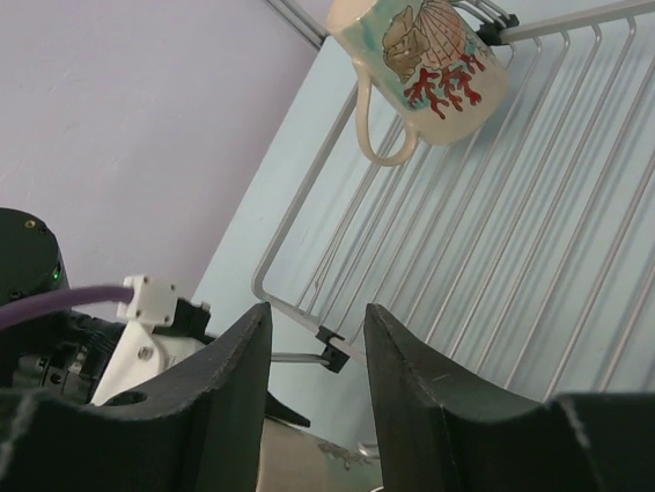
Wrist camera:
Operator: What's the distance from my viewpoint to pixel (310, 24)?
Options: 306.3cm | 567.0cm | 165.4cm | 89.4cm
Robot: 89.4cm
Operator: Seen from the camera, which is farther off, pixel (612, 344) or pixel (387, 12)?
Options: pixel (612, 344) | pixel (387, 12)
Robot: pixel (387, 12)
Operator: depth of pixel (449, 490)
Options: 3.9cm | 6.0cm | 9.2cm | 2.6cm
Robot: 6.0cm
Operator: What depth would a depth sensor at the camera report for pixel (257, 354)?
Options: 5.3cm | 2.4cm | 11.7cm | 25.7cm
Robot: 11.7cm
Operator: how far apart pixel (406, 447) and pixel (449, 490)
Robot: 2.0cm
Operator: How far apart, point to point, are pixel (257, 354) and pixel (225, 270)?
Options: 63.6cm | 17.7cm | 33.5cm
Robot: 63.6cm
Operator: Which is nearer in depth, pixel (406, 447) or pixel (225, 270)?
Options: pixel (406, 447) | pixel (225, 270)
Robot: pixel (406, 447)
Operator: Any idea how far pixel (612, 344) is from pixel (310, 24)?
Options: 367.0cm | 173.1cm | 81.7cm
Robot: 81.7cm
